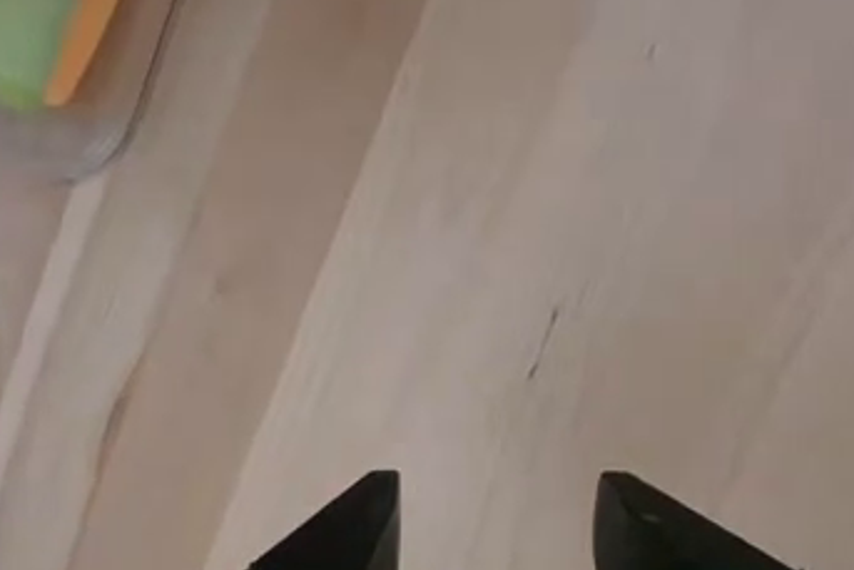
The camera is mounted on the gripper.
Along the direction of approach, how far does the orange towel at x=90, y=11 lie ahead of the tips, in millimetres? around 166 millimetres
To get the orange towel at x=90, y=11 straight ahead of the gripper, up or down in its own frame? up
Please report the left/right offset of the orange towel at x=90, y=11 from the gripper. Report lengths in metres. 0.112 metres left
